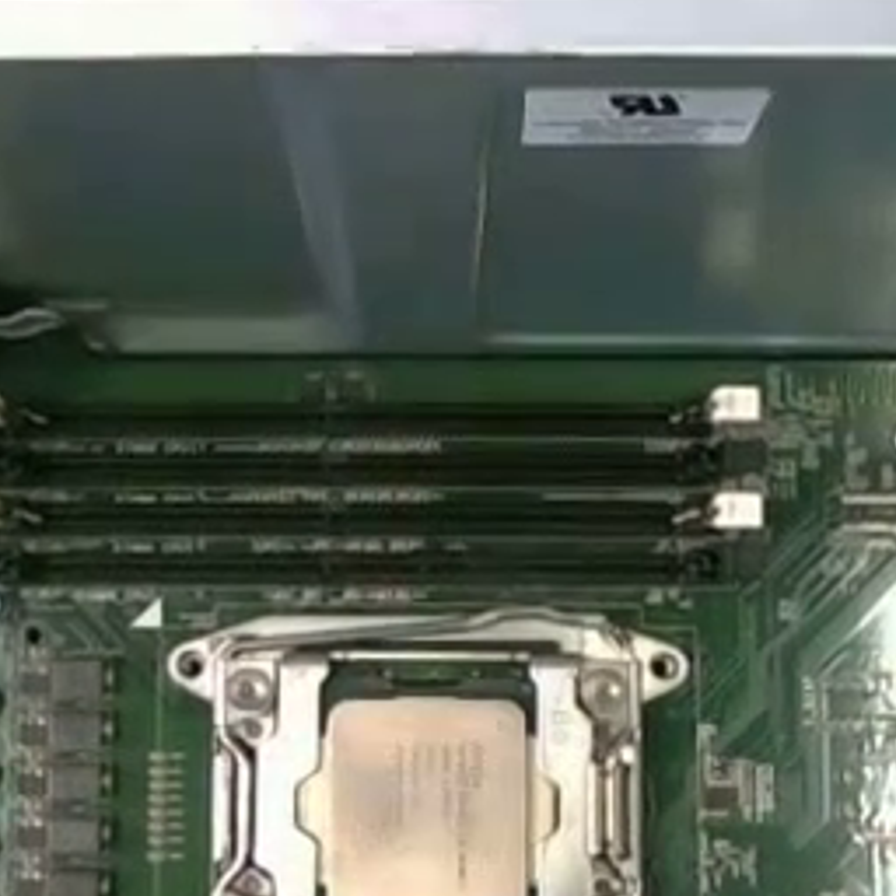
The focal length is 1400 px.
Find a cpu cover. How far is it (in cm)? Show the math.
Position in the image: (432, 659)
Edge pixels: (211, 813), (638, 813)
Span in the image = 638 − 211 = 427 px
Actual span ≈ 8.2 cm
Depth = focal length × actual span / span in the image = 1400 × 8.2 / 427 = 26.9 cm
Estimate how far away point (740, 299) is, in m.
0.251
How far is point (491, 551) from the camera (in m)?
0.278
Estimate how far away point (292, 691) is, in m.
0.271
